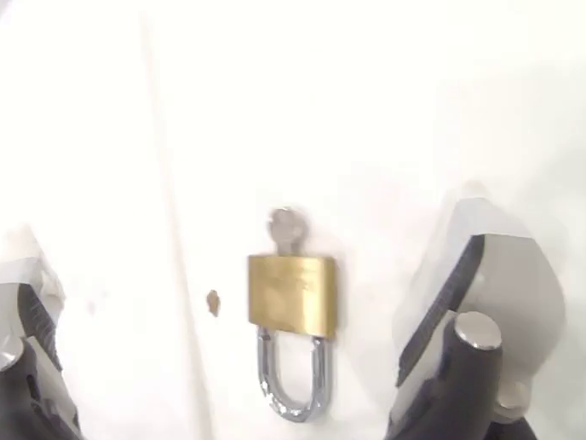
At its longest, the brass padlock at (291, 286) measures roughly 10 cm.
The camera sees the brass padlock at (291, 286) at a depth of 18 cm.
